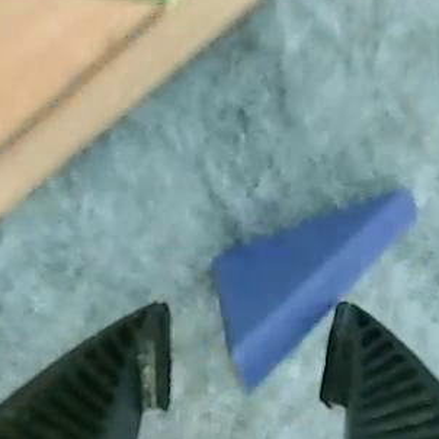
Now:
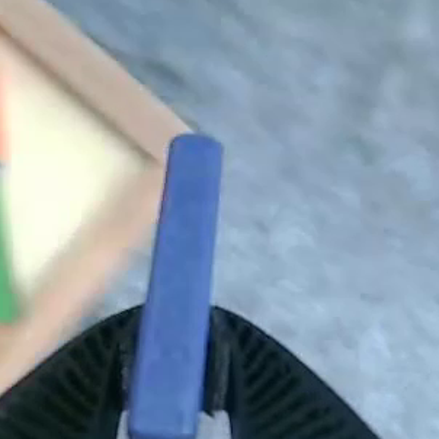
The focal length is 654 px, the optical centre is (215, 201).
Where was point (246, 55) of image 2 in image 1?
out of view
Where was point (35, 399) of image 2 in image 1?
on the gripper
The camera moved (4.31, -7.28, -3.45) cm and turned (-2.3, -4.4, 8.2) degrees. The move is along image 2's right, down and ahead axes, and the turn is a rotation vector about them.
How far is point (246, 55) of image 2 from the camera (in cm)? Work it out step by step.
Same point in image 1: out of view, so can't triangulate
Depth by eye ≈ 15.7 cm
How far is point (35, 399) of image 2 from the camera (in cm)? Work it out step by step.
Same point in image 1: it moves with the camera, so can't triangulate
Depth by eye ≈ 9.6 cm
